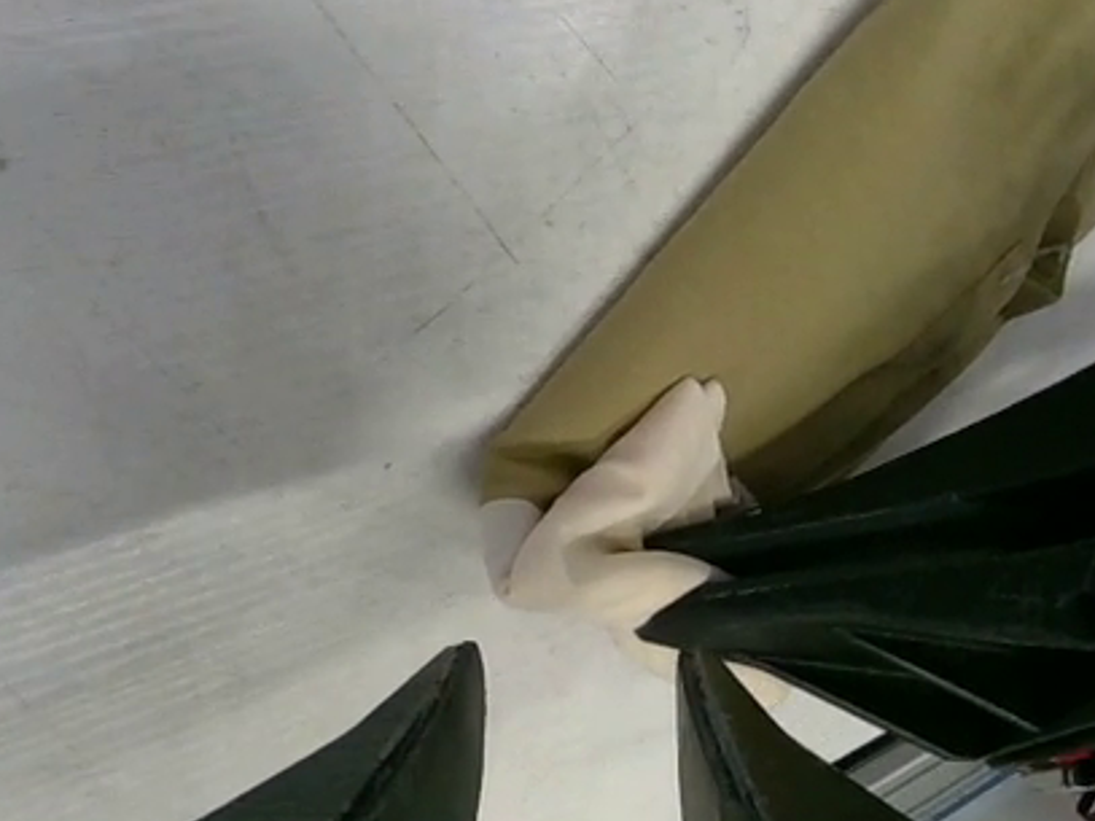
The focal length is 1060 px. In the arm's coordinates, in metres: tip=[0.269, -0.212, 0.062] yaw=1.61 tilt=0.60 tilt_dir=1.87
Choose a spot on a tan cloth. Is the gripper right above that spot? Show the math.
Tan cloth: pixel (1074, 28)
Going straight down, the gripper lands at: (428, 476)
Offset right in the picture ~ 0.132 m
Offset up in the picture ~ 0.054 m
Picture right, in the arm's axes = (cos(yaw), sin(yaw)) = (cos(1.61), sin(1.61)) = (-0.039, 0.999)
Picture up, in the arm's axes = (-sin(yaw), cos(yaw)) = (-0.999, -0.039)
Move = offset right * picture right + offset up * picture up = 0.132 * (-0.039, 0.999) + 0.054 * (-0.999, -0.039) = (-0.059, 0.130) m
New position = tip + move = (0.269, -0.212) + (-0.059, 0.130) = (0.210, -0.082) m
Length of the move = sqrt((-0.059)**2 + 0.130**2) = 0.143 m
Lined up (within 0.02 m)? 0.143 >= 0.02, so no
